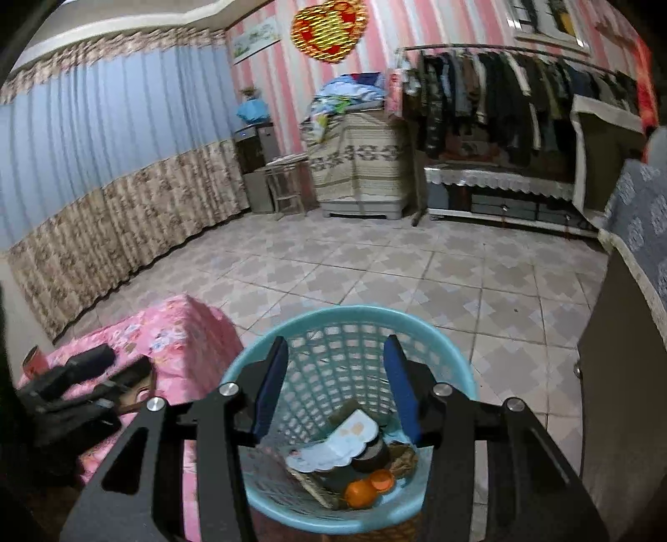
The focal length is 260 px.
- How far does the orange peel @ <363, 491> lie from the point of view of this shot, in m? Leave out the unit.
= 0.260
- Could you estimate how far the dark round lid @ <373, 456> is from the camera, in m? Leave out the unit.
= 0.280
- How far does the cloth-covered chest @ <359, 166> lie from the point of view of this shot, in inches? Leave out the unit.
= 71.3
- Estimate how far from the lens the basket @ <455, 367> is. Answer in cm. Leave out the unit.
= 21.4
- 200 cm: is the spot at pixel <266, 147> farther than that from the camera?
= yes
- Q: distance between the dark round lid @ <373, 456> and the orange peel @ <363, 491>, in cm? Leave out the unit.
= 6.2
